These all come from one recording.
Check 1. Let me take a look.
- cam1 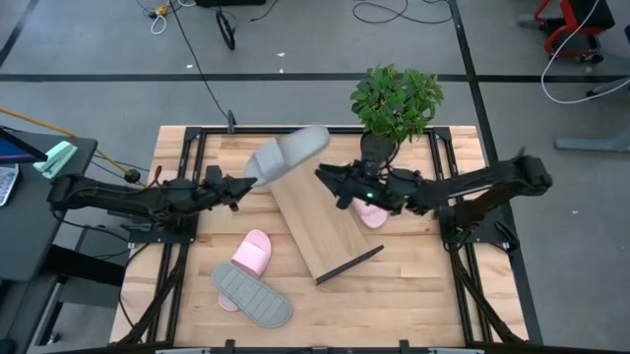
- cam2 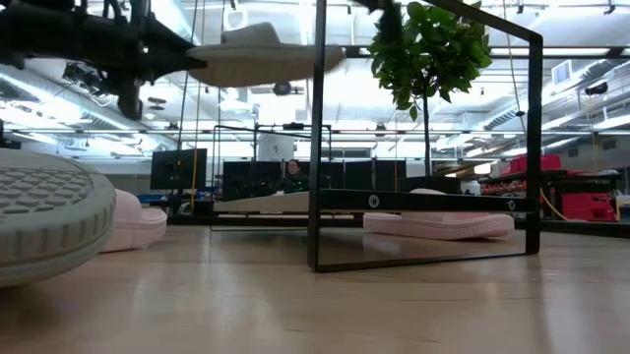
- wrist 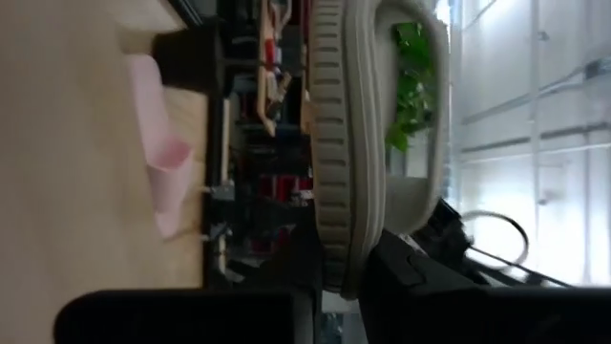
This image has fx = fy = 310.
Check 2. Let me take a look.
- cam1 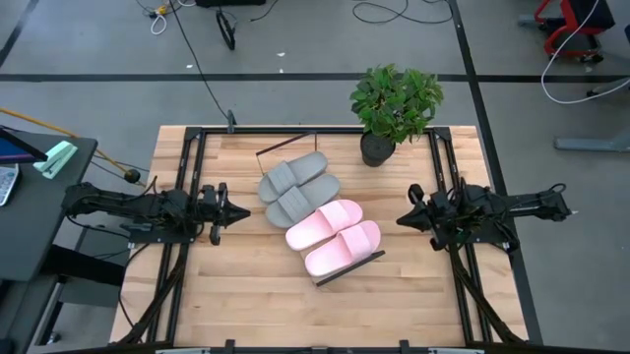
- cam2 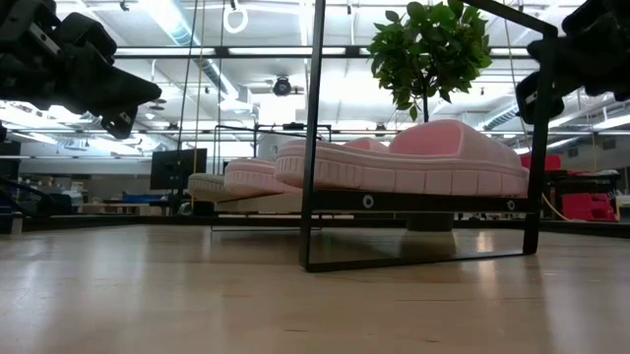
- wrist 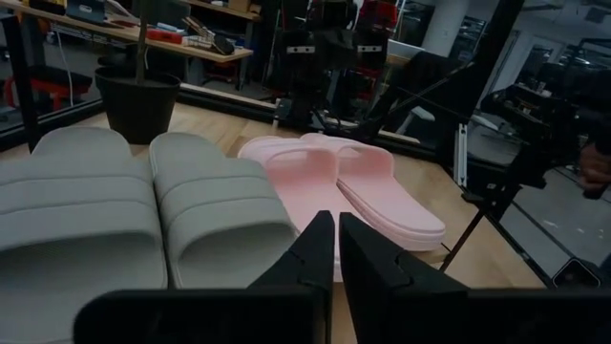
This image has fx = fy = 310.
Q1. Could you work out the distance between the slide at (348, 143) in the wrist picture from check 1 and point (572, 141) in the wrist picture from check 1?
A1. 406.4cm

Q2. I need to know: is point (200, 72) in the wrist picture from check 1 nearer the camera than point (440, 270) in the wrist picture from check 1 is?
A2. Nope

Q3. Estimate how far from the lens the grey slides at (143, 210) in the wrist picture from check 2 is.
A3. 19.4cm

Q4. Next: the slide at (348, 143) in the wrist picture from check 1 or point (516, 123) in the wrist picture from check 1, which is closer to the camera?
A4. The slide at (348, 143) in the wrist picture from check 1

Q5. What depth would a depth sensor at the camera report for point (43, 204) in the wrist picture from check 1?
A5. 21.0cm

